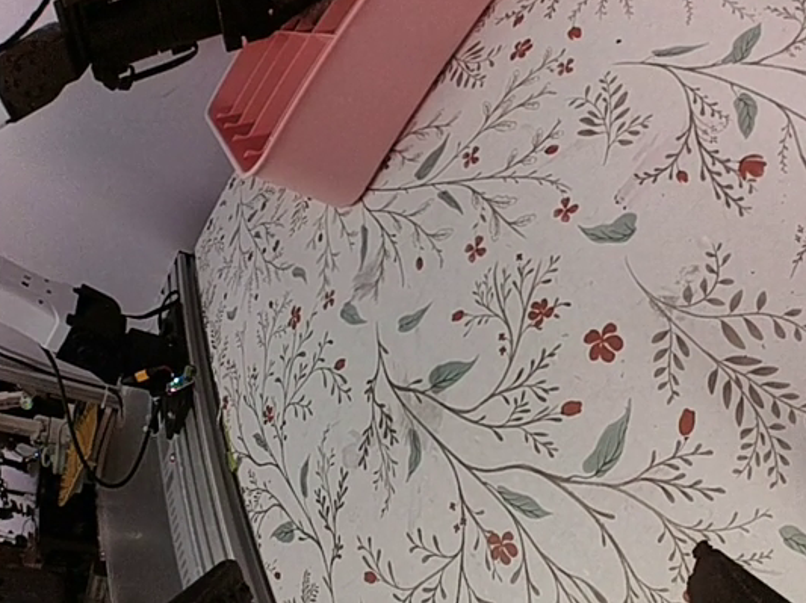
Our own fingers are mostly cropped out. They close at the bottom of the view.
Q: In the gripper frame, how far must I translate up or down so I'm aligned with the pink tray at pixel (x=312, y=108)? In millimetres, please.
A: 86 mm up
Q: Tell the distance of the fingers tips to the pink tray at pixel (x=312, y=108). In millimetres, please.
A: ~293 mm
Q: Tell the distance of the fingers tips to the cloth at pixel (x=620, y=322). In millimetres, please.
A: ~134 mm
